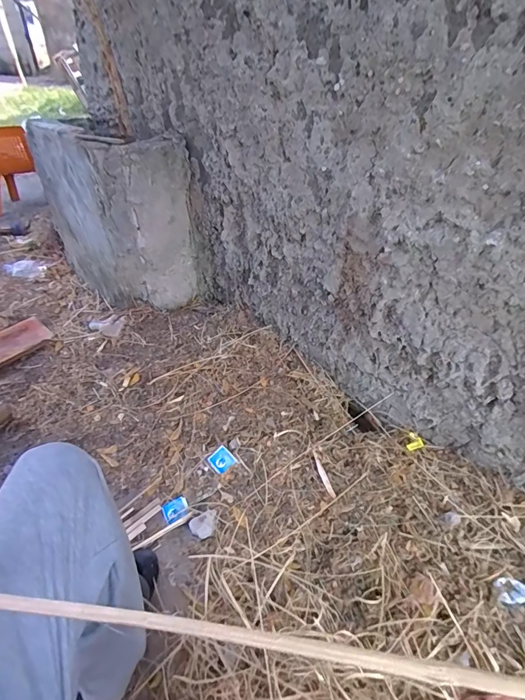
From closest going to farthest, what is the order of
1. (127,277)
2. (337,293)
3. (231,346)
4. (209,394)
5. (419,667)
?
(419,667) < (337,293) < (209,394) < (231,346) < (127,277)

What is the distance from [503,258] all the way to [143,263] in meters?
1.05

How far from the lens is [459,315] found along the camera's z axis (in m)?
0.83

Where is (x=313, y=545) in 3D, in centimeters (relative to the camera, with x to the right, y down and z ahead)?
(11.1, 42.3, 84.5)

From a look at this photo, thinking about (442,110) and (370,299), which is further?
(370,299)

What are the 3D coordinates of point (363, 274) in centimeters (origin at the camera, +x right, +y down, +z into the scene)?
(24.6, -18.4, 94.7)

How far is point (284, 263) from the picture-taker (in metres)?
1.14

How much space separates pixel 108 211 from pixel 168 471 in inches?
33.35

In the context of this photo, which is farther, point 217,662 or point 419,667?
point 217,662

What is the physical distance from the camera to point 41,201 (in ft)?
7.50

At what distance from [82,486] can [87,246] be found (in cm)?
129.3

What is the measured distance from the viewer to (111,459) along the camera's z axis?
41.70 inches

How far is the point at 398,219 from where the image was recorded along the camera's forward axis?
0.82 meters

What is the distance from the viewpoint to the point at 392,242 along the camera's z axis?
84.6cm

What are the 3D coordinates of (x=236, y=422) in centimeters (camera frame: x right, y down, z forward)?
(-7.3, 20.4, 110.1)

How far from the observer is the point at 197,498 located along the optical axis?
97.1 centimetres

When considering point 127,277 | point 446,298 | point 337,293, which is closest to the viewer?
point 446,298

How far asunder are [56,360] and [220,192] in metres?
0.80

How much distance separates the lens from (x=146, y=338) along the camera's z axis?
4.367 ft

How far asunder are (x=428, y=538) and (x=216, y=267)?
40.91 inches

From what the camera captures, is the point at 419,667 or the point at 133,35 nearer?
the point at 419,667

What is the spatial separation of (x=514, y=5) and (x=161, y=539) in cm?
115.6

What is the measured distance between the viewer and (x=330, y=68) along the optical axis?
79.2cm
